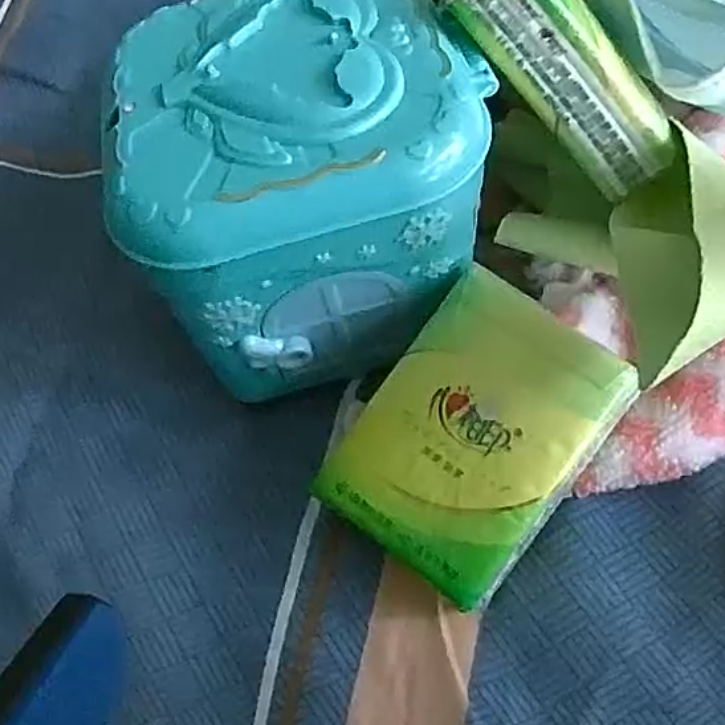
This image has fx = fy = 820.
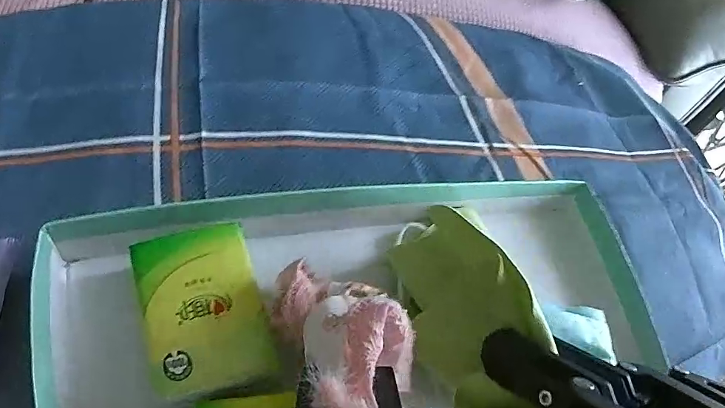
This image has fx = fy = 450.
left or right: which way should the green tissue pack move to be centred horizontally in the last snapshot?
right
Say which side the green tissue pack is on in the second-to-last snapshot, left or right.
right
